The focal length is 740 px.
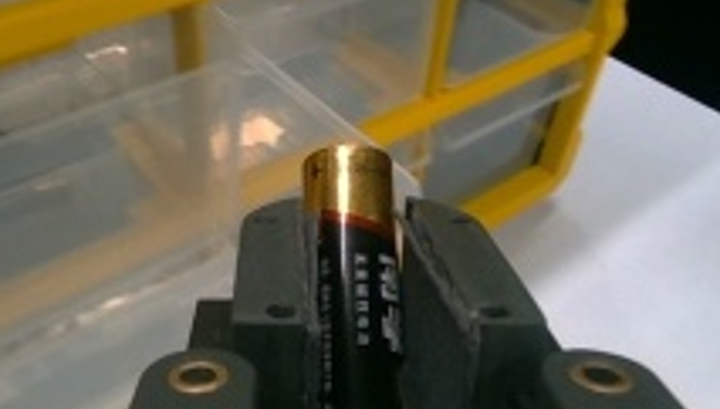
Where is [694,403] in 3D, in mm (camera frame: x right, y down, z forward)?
(165, 100, 383)

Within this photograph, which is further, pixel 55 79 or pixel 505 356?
pixel 55 79

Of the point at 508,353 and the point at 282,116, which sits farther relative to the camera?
the point at 282,116

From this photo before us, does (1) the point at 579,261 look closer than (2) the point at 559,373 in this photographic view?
No

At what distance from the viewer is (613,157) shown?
0.53m

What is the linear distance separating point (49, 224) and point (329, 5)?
0.12 m

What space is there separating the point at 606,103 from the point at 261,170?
0.41 m

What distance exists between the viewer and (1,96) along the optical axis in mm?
207

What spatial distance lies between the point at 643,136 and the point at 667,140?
1.7 cm

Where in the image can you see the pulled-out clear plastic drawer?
(72,234)

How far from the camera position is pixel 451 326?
0.08 m

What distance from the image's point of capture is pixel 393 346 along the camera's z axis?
0.09m

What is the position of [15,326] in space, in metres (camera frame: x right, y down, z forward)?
(-0.106, 0.037, 0.215)

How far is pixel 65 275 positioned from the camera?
218mm

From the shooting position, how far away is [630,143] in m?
0.55

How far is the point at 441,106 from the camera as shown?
0.35 metres

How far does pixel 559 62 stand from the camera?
401 mm

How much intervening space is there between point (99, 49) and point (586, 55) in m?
0.28
